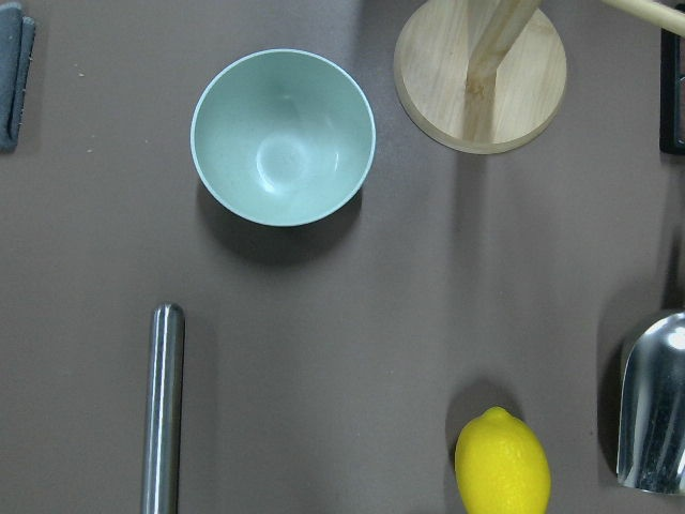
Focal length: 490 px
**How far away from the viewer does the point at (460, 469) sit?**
34.8 cm

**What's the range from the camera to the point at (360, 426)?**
38.8 cm

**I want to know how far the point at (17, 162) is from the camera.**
40.8 cm

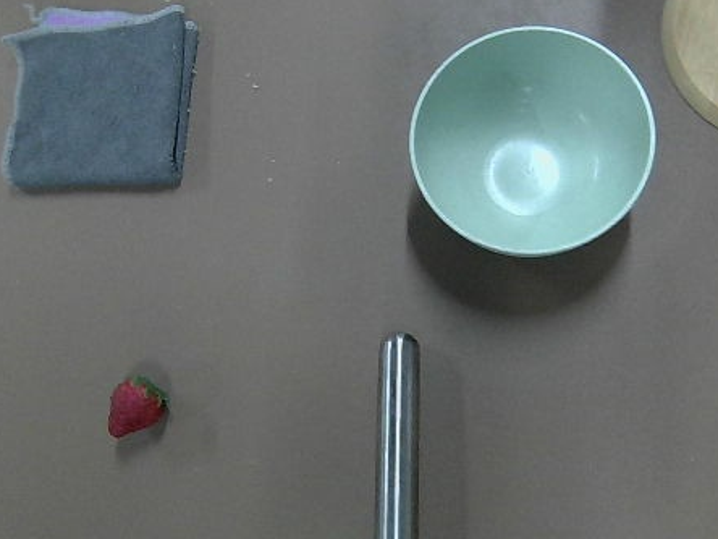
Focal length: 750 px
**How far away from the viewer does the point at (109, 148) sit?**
51.1 cm

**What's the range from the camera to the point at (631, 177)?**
40.7 cm

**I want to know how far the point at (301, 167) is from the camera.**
49.4 cm

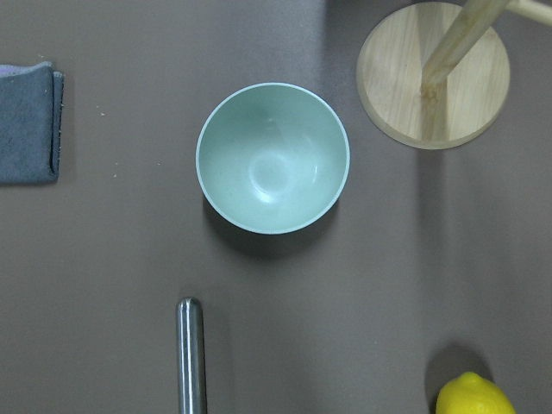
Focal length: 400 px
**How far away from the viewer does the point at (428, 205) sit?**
39.1 cm

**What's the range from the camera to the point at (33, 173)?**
40.3 cm

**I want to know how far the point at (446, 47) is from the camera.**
33.1 cm

